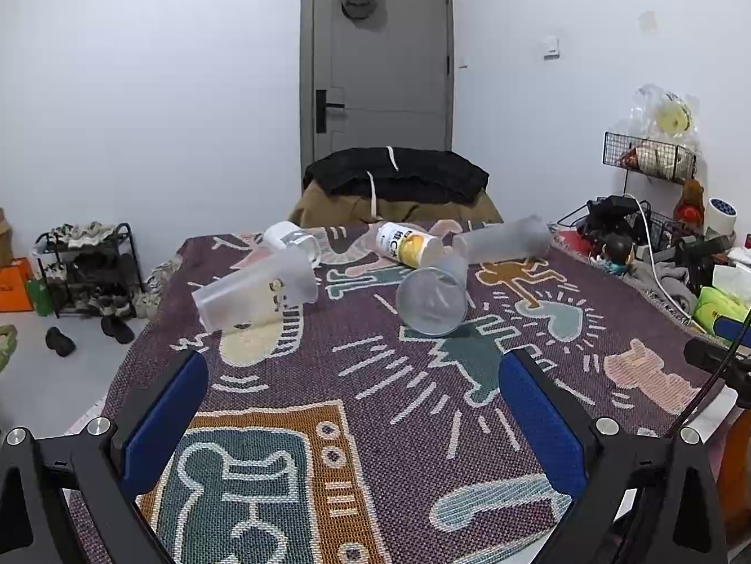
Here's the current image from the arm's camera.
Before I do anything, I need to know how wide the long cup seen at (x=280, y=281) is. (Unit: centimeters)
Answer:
7.3
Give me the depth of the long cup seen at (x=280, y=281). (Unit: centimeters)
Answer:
42.2
